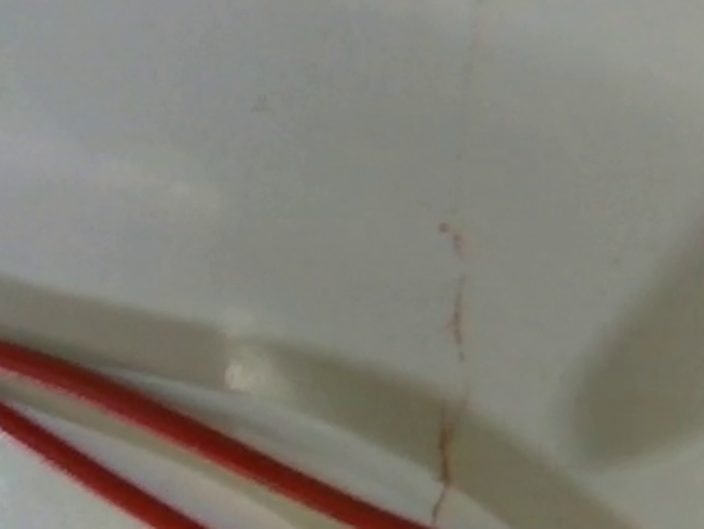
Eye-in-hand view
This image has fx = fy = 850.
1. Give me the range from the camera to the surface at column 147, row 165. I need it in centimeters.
Looks like 8.2 centimeters.
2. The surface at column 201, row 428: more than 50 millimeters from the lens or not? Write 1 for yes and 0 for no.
1
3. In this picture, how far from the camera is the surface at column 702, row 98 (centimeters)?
Somewhere near 7.2 centimeters.
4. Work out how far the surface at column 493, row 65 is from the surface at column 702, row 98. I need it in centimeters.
About 1.9 centimeters, straight-line.
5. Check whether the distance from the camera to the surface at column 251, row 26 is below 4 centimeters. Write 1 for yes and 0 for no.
0
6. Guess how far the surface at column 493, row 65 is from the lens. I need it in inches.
About 2.9 inches from the camera.
